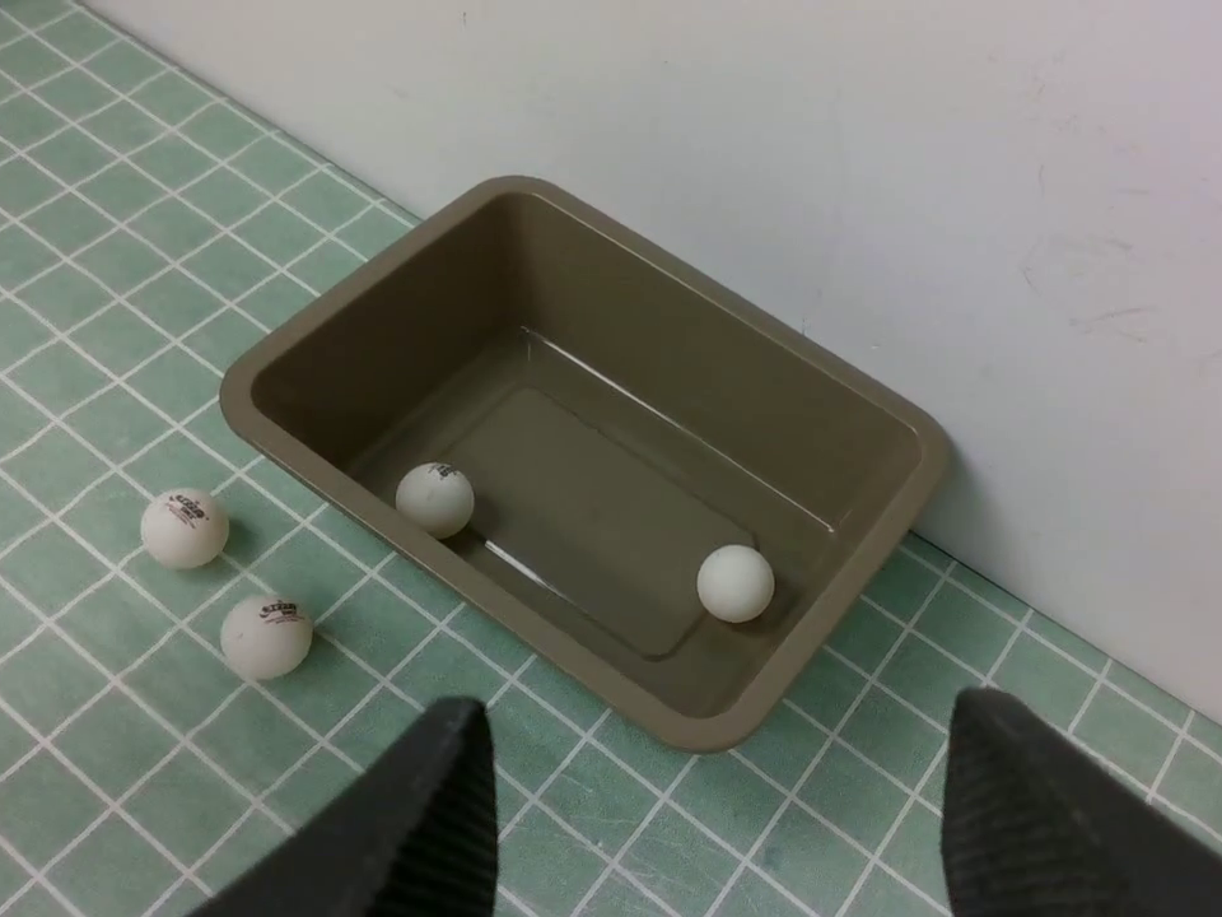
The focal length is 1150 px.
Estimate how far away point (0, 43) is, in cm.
79.5
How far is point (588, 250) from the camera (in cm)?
64.2
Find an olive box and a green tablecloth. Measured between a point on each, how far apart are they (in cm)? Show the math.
Olive box: pixel (392, 336), depth ≈ 62.3 cm
Green tablecloth: pixel (38, 255), depth ≈ 69.3 cm
Gap across the image ≈ 23.5 cm
Depth gap = 69.3 − 62.3 = 7.0 cm
Total distance = √(gap across the image² + depth gap²) = √(23.5² + 7.0²) = 24.5 cm
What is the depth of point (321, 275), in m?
0.713
